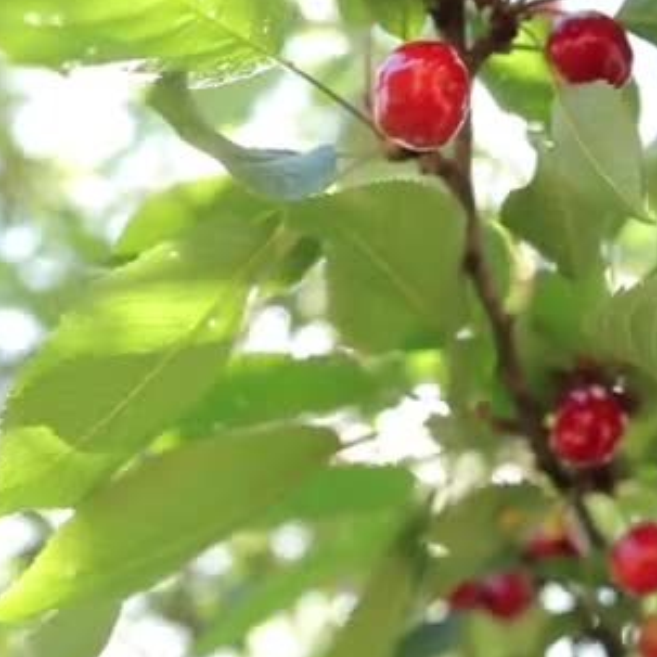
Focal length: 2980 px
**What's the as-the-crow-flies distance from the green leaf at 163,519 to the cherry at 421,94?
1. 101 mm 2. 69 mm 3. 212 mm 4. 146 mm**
1. 101 mm

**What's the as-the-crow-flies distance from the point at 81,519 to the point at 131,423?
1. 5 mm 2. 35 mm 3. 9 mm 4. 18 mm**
2. 35 mm

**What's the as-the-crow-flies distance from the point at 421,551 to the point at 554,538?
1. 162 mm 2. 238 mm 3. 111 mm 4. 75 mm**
4. 75 mm

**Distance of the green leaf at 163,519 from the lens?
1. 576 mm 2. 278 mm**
1. 576 mm

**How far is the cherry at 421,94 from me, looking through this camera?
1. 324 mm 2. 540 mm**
2. 540 mm

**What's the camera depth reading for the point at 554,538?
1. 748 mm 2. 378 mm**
1. 748 mm

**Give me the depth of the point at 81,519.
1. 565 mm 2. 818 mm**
1. 565 mm

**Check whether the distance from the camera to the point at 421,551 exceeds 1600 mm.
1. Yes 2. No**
2. No

